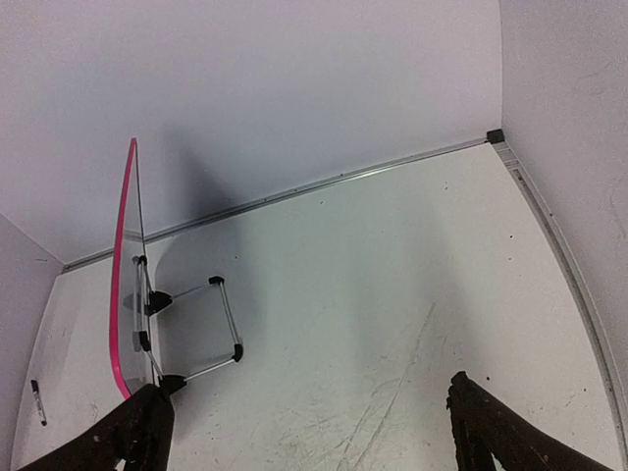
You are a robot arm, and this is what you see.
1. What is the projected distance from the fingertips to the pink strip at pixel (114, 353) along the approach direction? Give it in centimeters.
approximately 8.4 centimeters
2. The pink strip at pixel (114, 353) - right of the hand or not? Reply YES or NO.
NO
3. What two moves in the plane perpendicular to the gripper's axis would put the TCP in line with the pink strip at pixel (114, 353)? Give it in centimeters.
left: 13.9 centimeters, down: 7.8 centimeters
